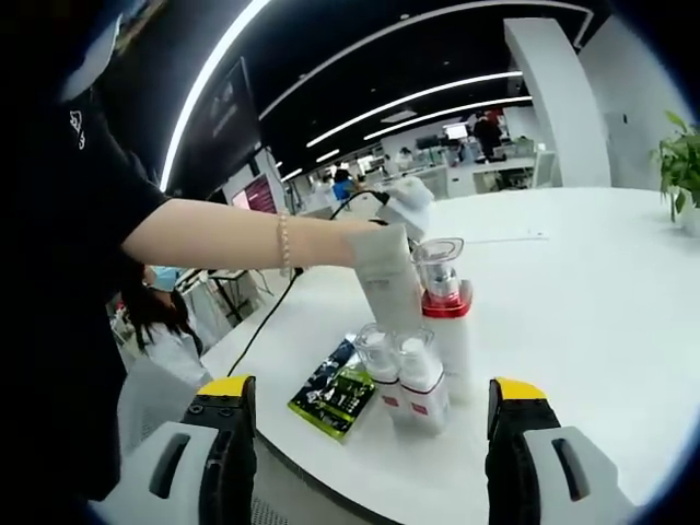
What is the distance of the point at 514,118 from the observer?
3554 millimetres

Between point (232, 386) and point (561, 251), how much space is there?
0.555m

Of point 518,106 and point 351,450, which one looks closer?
point 351,450

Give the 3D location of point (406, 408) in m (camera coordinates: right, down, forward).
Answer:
(0.037, 0.120, 0.176)

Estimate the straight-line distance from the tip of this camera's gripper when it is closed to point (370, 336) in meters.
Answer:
0.043

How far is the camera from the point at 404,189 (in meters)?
0.281

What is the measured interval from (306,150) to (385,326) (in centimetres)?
547.5

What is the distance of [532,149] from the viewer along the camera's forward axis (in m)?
2.449

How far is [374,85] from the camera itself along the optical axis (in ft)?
10.065

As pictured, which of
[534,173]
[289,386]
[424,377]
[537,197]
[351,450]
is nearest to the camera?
[424,377]

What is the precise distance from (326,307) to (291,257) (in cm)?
26.1

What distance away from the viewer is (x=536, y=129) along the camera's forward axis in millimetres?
3363

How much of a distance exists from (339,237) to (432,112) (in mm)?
5584

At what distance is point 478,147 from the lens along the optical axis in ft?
10.616

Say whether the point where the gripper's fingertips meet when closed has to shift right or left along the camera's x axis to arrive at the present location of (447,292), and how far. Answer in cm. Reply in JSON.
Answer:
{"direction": "right", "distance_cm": 4.9}

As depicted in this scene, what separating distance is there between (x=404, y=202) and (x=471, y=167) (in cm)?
270.3

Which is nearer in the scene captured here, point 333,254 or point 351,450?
point 351,450

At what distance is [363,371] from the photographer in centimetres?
28.7

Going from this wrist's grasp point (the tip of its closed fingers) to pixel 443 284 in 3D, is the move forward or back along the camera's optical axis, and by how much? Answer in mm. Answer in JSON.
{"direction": "forward", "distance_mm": 30}

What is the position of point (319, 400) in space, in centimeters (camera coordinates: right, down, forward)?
(-5.7, 16.6, 26.3)

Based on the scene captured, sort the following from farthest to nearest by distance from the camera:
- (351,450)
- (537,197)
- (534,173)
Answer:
(534,173)
(537,197)
(351,450)

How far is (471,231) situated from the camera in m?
0.606

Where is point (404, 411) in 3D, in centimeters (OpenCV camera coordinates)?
(3.7, 12.8, 18.2)

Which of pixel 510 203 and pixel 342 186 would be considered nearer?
pixel 510 203

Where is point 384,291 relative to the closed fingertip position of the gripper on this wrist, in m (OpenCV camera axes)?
(0.006, -0.039, 0.066)

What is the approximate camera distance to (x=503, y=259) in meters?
0.417

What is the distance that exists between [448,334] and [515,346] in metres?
0.148
